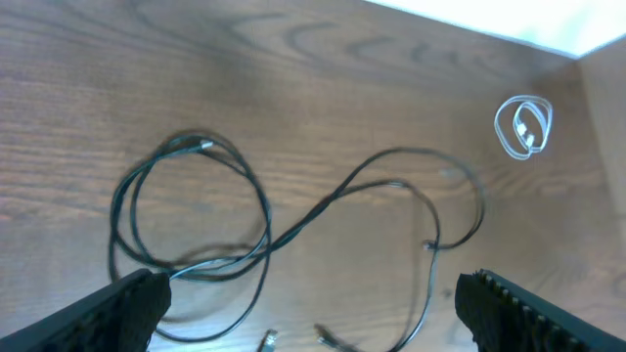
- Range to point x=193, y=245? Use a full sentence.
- The distance from the camera to point x=193, y=245 is 35.6 centimeters.
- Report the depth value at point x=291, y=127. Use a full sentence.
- In camera coordinates, point x=291, y=127 has a depth of 43.7 centimeters.
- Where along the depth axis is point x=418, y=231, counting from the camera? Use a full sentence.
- The range from the camera to point x=418, y=231 is 49.2 centimeters.
